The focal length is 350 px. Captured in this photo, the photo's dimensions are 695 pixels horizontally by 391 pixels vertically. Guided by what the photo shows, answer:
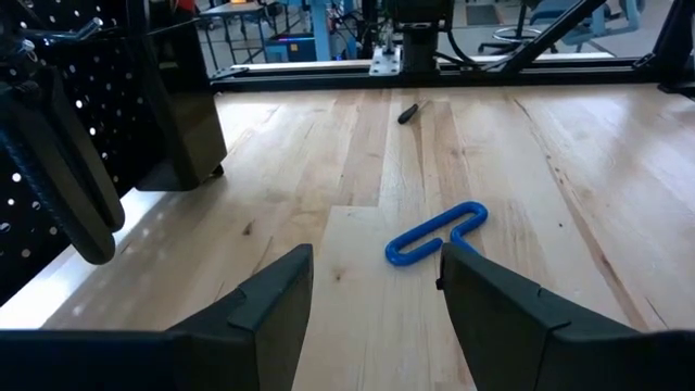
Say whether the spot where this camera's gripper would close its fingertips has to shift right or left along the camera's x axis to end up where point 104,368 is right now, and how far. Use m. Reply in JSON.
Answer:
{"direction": "left", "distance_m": 0.035}

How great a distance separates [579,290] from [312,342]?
18.3 cm

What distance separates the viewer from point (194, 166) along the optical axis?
31.3cm

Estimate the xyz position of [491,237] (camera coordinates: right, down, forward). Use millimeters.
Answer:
(115, 32, 286)

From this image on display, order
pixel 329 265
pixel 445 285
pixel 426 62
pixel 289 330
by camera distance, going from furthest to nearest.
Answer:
pixel 426 62
pixel 329 265
pixel 445 285
pixel 289 330

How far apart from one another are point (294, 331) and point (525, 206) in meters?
0.289

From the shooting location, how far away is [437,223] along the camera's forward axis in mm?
298

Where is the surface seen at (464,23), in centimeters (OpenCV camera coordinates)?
(136.6, -209.2, 417.2)

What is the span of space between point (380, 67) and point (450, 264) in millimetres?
566

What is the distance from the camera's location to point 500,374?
73 mm

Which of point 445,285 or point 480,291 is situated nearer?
point 480,291

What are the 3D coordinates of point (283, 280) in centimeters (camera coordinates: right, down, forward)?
(-1.4, 1.8, 7.7)

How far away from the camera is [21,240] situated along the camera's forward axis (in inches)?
10.06

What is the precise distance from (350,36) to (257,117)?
2219 mm

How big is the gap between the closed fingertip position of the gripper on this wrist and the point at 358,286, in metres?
0.152

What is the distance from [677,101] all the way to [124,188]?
0.668 meters

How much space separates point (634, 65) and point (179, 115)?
63.3cm

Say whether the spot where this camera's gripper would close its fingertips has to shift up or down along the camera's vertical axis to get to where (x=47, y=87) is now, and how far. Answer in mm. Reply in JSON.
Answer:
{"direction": "up", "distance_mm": 69}

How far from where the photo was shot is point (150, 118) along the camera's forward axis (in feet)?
0.918

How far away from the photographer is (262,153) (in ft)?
1.420

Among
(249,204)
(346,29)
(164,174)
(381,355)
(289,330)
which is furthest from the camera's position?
(346,29)

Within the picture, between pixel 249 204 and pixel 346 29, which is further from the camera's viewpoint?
pixel 346 29

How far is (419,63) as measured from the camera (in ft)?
1.856

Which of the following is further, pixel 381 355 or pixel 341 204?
pixel 341 204

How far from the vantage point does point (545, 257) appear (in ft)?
0.865

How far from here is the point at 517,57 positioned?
0.536 m

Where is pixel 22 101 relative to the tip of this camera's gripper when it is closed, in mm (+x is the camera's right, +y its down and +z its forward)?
(-150, -60, 39)
